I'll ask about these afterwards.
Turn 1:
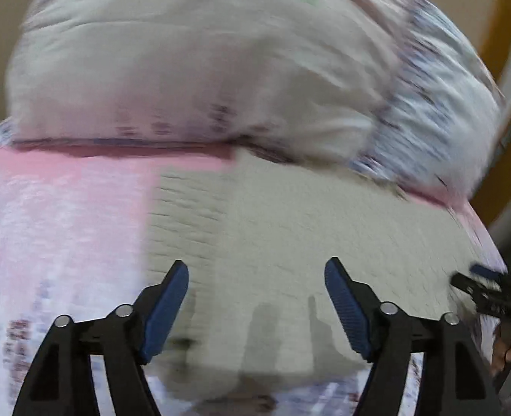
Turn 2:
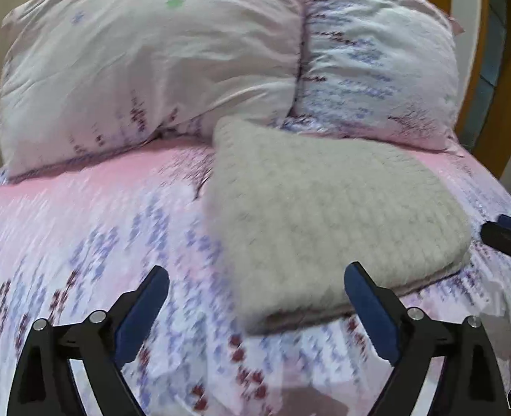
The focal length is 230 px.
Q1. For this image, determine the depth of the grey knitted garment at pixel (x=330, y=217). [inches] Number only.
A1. 5.9

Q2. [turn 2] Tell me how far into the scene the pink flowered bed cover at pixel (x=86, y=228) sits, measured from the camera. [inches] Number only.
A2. 7.5

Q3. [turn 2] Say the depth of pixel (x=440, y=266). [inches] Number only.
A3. 5.6

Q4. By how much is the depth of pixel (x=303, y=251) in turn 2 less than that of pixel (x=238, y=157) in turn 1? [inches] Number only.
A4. 5.1

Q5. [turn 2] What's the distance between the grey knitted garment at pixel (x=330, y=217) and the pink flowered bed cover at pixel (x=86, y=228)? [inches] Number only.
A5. 8.7

